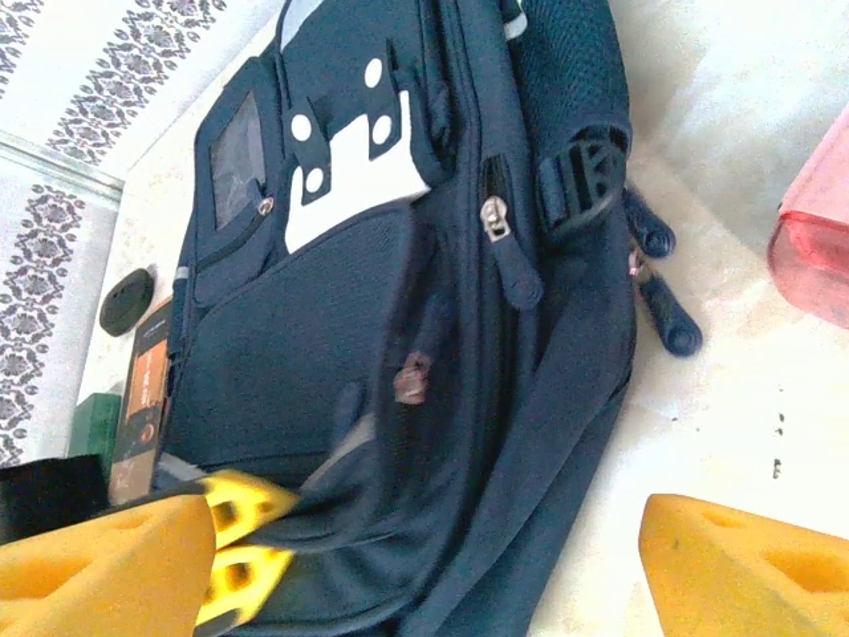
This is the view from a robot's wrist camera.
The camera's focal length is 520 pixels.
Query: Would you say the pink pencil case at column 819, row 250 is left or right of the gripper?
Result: Right.
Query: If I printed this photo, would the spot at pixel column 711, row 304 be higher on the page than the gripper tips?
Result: Yes.
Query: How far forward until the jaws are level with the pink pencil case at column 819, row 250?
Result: 56 mm.
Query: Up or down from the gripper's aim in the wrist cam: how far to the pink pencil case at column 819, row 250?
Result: Up 33 mm.
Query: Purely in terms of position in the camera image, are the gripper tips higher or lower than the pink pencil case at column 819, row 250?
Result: Lower.
